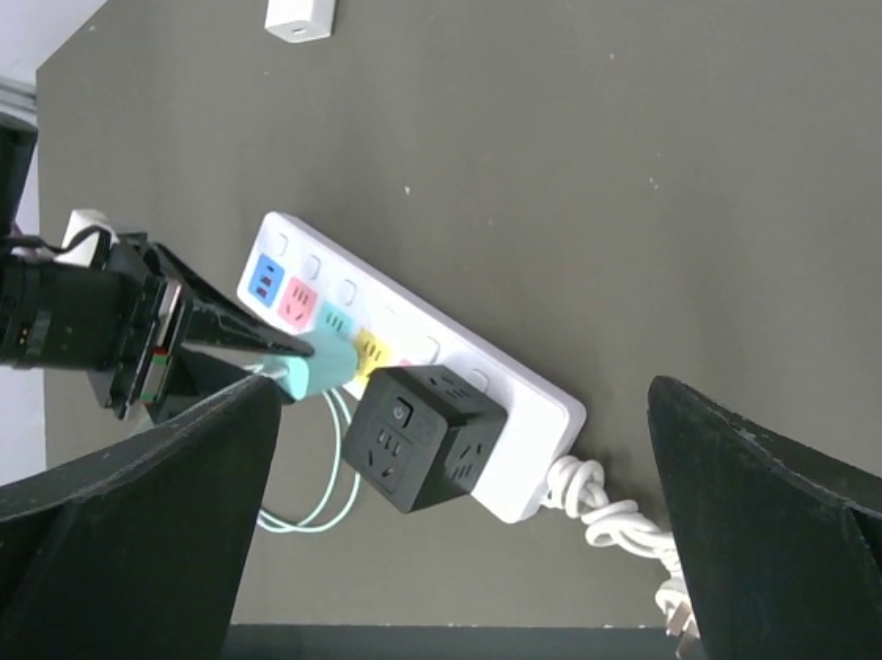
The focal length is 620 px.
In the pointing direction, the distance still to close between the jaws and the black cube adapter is 74 mm.
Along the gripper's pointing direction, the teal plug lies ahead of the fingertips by 126 mm.
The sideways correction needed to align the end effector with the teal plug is 100 mm to the left.
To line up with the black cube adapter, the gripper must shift left.
